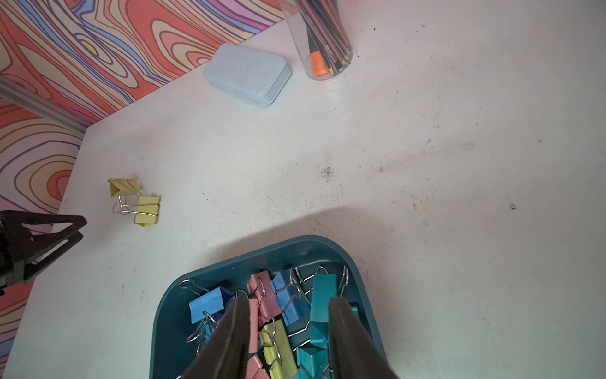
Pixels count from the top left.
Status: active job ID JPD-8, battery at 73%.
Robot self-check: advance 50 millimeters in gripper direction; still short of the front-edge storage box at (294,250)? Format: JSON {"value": true}
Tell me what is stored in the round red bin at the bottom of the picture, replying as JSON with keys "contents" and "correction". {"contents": "colorful binder clips", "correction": "The bin is dark teal with straight sides and rounded corners, not round and red."}
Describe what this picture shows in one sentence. A dark bin of colorful binder clips sits on a pale, marked tabletop, with two yellow clips, a translucent case and a clear cup of pens nearby.
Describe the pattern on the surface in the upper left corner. It has wavy, swirling bands of red, orange, pink, white and blue.
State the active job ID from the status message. JPD-8
